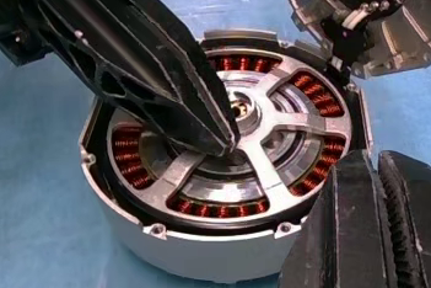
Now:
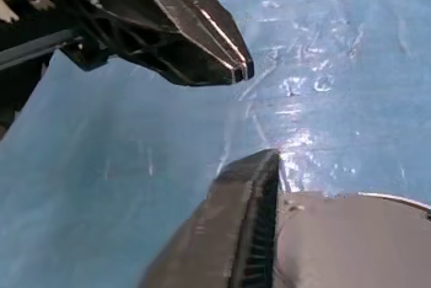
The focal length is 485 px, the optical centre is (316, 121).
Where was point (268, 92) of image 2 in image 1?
out of view
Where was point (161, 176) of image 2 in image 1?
hidden
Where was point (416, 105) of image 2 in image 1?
out of view
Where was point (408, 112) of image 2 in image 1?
out of view
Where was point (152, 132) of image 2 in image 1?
out of view
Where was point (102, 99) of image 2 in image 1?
out of view
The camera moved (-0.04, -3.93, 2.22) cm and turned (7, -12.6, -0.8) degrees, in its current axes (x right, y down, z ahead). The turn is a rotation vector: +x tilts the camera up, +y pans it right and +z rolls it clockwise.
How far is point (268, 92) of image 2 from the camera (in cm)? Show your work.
In image 1: out of view, so can't triangulate
Depth ≈ 27.8 cm
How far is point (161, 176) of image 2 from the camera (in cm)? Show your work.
In image 1: hidden, so can't triangulate
Depth ≈ 23.4 cm
